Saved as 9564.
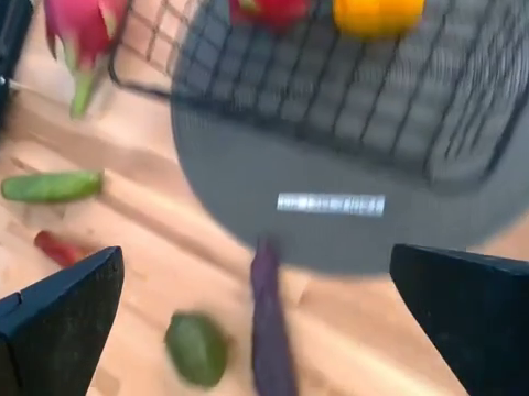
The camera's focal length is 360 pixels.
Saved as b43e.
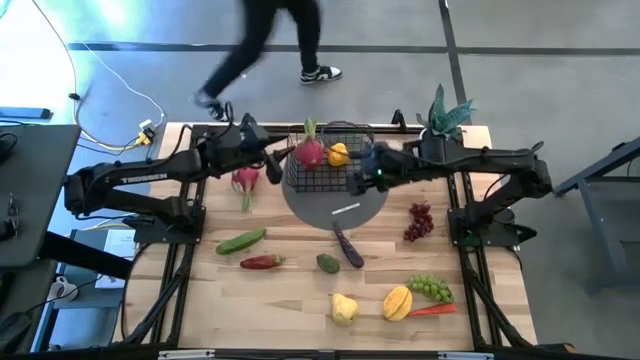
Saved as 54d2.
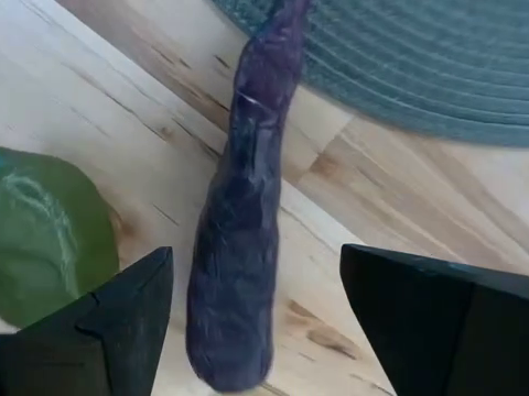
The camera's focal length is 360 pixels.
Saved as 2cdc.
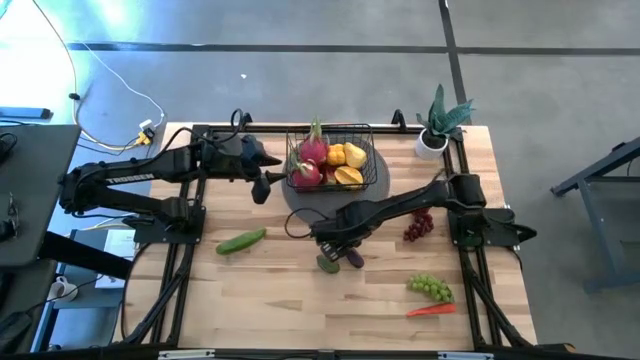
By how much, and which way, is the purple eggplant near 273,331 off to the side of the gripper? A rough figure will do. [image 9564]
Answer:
Right by 0.03 m
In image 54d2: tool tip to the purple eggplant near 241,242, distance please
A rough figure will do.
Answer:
0.02 m
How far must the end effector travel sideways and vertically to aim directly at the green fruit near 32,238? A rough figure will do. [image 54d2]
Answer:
Left by 0.08 m; up by 0.00 m
